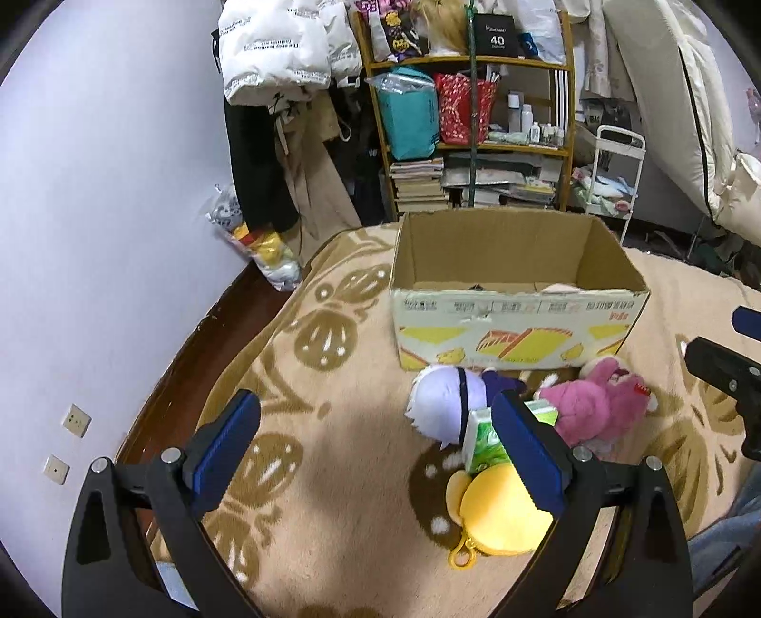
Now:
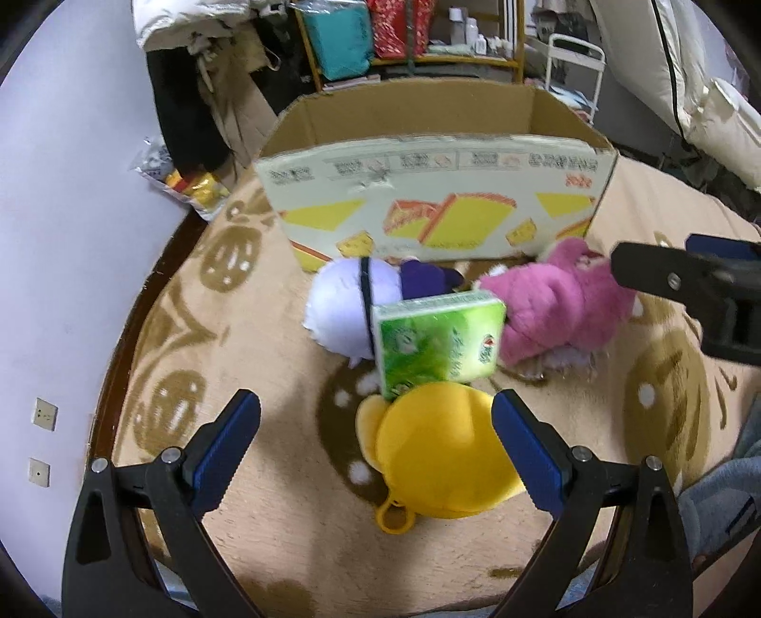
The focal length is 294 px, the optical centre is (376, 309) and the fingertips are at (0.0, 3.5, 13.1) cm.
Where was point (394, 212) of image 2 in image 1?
[486, 338]
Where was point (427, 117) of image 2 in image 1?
[504, 240]
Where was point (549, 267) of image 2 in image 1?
[589, 383]
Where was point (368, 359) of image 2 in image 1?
[455, 444]
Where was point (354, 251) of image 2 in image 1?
[448, 359]
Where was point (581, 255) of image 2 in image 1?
[613, 373]
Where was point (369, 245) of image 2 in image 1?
[461, 357]
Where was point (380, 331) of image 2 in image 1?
[476, 428]
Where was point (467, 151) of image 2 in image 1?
[547, 302]
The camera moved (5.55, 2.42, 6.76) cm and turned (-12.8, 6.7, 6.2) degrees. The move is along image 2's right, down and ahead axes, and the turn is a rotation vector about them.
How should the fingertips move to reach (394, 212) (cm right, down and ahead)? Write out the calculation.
Same point in image 1: (486, 338)
Lens distortion: too large to triangulate
Depth ≈ 18.8 cm
Right of the camera ≈ 1.2 cm
Down from the camera ≈ -6.4 cm
From the fingertips = (right, down, depth) - fingertips = (1.2, -6.4, 18.8) - (0.0, 3.5, 13.1) = (1.2, -9.9, 5.7) cm
Between the fingers? no
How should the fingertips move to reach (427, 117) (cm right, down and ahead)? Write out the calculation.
Same point in image 1: (504, 240)
Lens distortion: too large to triangulate
Depth ≈ 24.6 cm
Right of the camera ≈ 5.1 cm
Down from the camera ≈ -19.3 cm
From the fingertips = (right, down, depth) - fingertips = (5.1, -19.3, 24.6) - (0.0, 3.5, 13.1) = (5.1, -22.8, 11.5) cm
Between the fingers? no
